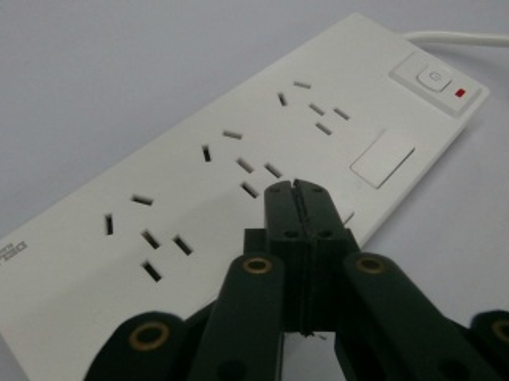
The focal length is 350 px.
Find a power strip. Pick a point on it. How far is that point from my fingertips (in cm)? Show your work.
Where the fingertips would meet: pixel (287, 213), depth ≈ 11.4 cm
Power strip: pixel (345, 119), depth ≈ 14.9 cm
Ahead = object depth - fingertip depth = 14.9 - 11.4 = 3.5 cm
Right of the fingertips ≈ 2.8 cm
Down from the fingertips ≈ -3.8 cm
Distance = √(ahead² + right² + down²) = √(3.5² + 2.8² + (-3.8)²) = 5.9 cm
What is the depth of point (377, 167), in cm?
13.7
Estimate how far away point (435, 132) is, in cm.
14.9
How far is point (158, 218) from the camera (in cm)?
11.9
